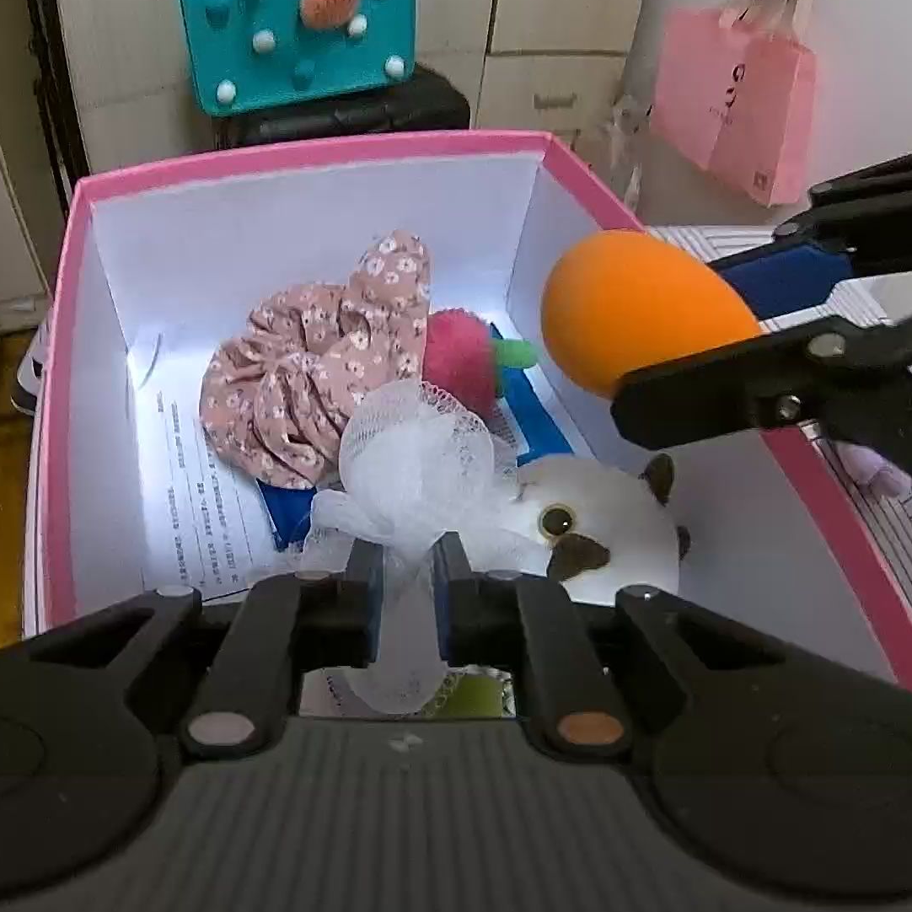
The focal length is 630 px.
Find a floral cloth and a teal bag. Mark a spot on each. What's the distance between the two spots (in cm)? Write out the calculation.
Floral cloth: at (284, 387), depth ≈ 22.3 cm
Teal bag: at (251, 45), depth ≈ 67.6 cm
Gap across the image ≈ 45.7 cm
Depth gap = 67.6 - 22.3 = 45.3 cm
Straight-line distance = √(gap across the image² + depth gap²) = √(45.7² + 45.3²) = 64.3 cm
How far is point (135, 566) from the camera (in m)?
0.199
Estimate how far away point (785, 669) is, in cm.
6.3
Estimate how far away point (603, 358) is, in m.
0.131
